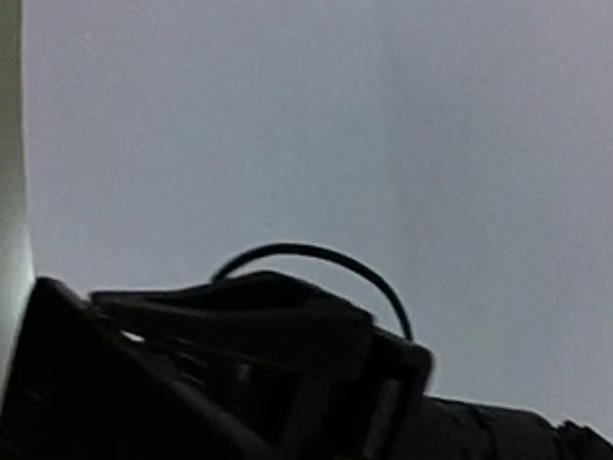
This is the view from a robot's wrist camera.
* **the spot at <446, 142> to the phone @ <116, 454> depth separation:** 18.8 inches
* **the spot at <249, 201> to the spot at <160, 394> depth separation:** 22.4 inches
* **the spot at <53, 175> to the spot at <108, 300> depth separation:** 25.3 inches
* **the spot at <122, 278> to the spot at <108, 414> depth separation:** 24.7 inches
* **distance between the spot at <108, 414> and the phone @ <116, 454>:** 0.4 inches
